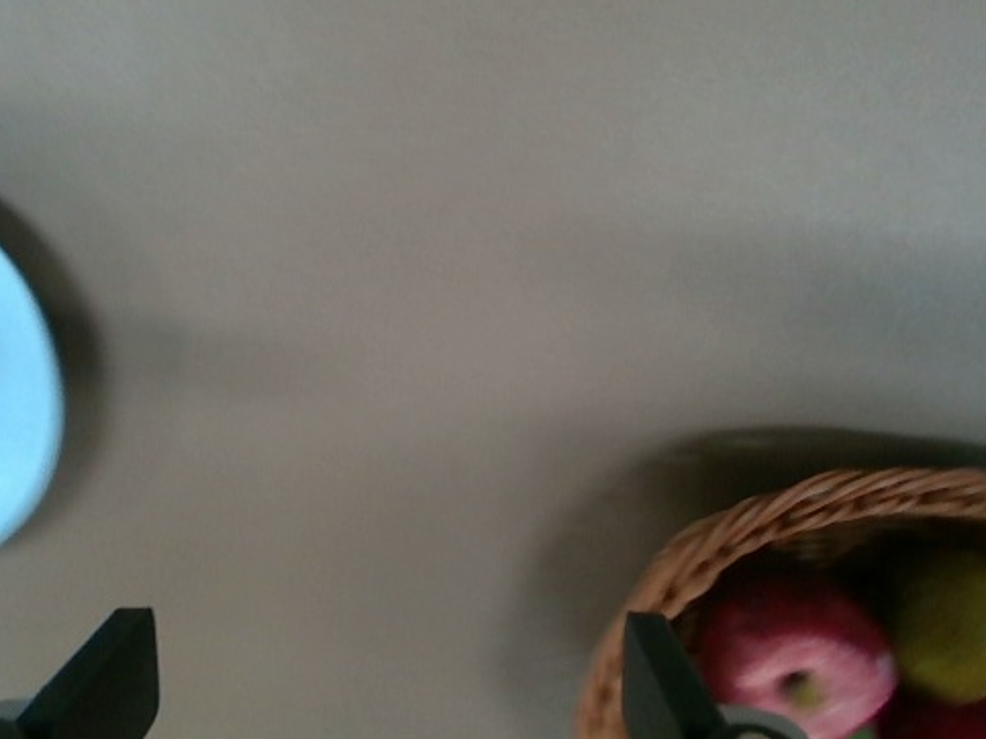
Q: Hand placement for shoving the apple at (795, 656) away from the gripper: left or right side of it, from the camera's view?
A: left
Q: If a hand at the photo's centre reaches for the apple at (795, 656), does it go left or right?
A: right
